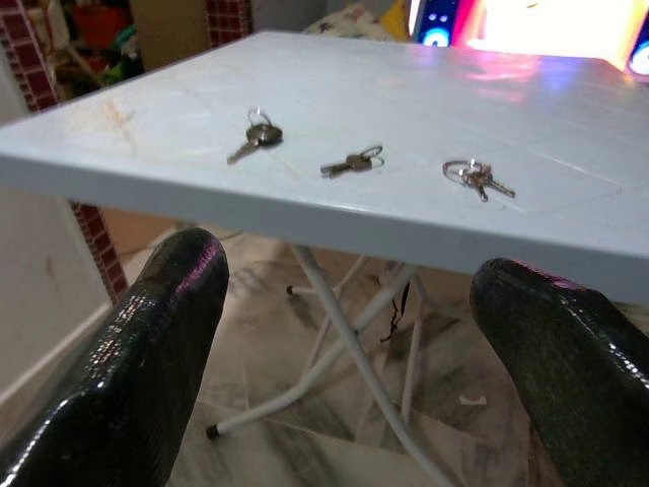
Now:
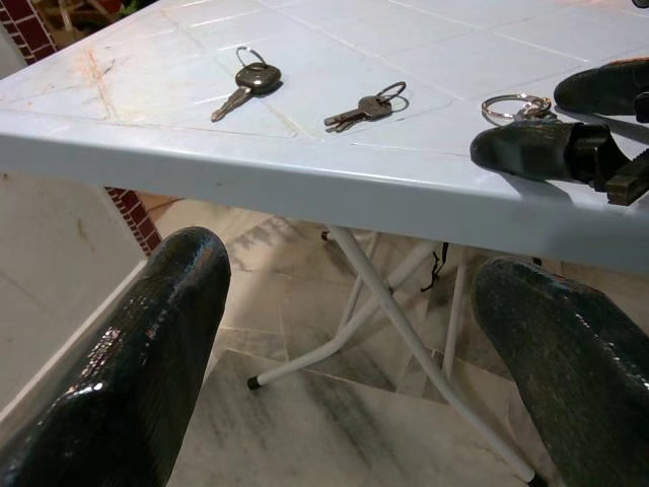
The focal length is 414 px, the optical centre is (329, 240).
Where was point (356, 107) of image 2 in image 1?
[344, 161]
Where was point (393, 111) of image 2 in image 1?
[373, 167]
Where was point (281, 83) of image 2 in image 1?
[282, 141]
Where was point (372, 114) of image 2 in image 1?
[357, 167]
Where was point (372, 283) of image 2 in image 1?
[339, 323]
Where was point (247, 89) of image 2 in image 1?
[256, 143]
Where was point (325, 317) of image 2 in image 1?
[287, 367]
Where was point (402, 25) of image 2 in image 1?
[376, 107]
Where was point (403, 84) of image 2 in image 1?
[380, 148]
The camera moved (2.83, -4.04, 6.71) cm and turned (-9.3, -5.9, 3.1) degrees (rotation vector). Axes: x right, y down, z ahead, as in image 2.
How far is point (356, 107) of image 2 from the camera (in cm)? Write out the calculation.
In image 1: (344, 161)
Lens distortion: small
Corrected for the turn = (344, 161) rotated by (9.3, 5.9, -3.1) degrees = (382, 85)
Parallax in x = 382 − 356 = 26 px
Pixels from centre = 382 − 329 = 53 px
Depth = (focal length × move right − pixels from centre × move ahead) / parallax = (414 × 2.83 − 53 × 6.71) / 26 = (1171.62 − 355.63) / 26 = 815.99 / 26 = 31.4 cm
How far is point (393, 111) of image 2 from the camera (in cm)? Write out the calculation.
In image 1: (373, 167)
Lens distortion: small
Corrected for the turn = (373, 167) rotated by (9.3, 5.9, -3.1) degrees = (414, 89)
Parallax in y = 89 − 111 = -22 px
Pixels from centre = 89 − 240 = -151 px
Depth = (focal length × move down − pixels from centre × move ahead) / parallax = (414 × (-4.04) − (-151) × 6.71) / (-22) = (-1672.56 − (-1013.21)) / (-22) = -659.35 / (-22) = 30.0 cm
